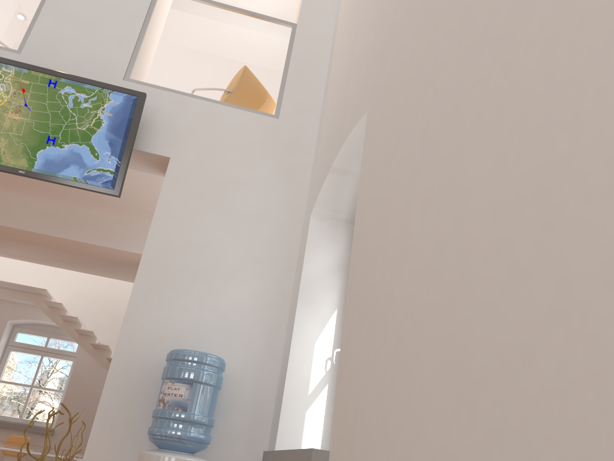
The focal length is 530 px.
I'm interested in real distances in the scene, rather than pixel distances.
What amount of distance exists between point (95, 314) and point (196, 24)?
6663 mm

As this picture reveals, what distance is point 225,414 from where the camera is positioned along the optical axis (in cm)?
353

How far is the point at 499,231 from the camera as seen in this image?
1.12 metres

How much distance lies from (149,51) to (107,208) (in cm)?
235

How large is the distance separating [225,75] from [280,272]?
183 cm

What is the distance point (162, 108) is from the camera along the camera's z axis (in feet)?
14.2

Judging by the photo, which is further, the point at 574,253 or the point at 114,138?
the point at 114,138

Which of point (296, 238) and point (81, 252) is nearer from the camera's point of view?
point (296, 238)

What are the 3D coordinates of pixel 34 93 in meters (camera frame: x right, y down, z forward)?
(-1.99, -1.00, 3.88)

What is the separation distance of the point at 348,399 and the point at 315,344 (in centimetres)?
159

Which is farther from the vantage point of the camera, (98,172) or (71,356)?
(71,356)

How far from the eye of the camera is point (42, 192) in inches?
240

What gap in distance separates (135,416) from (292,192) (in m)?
1.99

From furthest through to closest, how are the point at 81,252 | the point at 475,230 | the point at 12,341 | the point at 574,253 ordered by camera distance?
the point at 12,341, the point at 81,252, the point at 475,230, the point at 574,253

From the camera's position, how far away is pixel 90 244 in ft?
20.5

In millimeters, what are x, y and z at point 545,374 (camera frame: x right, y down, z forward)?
(391, 237, 873)

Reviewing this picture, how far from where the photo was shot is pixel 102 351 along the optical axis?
8876 millimetres

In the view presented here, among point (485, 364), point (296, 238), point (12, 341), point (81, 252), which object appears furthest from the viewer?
point (12, 341)

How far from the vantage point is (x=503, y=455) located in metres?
0.94

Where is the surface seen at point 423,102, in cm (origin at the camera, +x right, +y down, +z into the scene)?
(40, -44, 183)

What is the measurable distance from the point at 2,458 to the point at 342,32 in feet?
27.9

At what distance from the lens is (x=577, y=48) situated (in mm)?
985

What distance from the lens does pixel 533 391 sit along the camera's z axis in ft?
2.93
